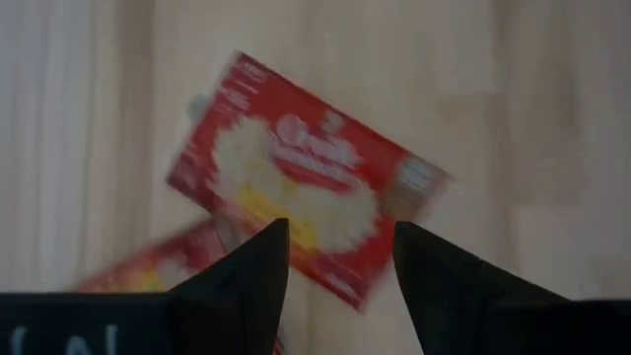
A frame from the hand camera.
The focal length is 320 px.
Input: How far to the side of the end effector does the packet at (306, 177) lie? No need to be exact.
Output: Left 2 centimetres
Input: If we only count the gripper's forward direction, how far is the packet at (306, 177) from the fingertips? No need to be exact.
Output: 10 centimetres
